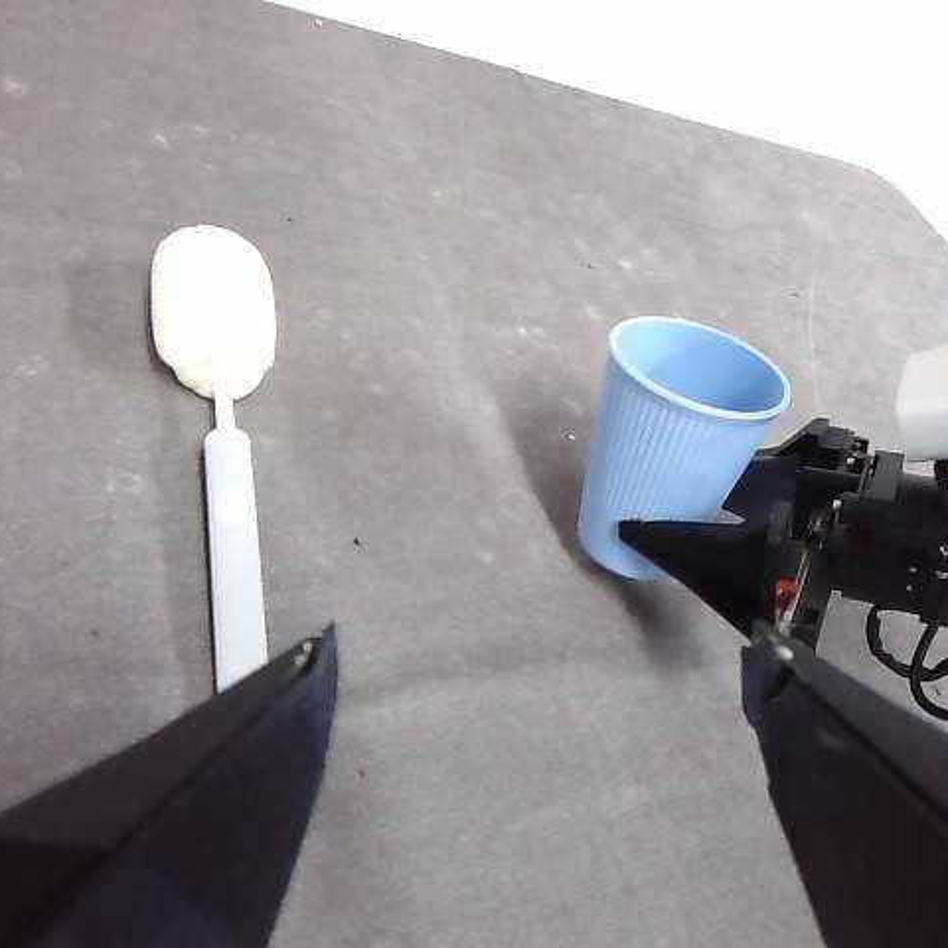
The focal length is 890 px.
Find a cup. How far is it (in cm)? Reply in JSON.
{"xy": [676, 445], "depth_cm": 38.3}
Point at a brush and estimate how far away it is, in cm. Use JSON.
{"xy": [222, 455], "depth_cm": 38.1}
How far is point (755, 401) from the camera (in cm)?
41.6
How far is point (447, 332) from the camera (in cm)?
54.3
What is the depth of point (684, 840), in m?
0.39
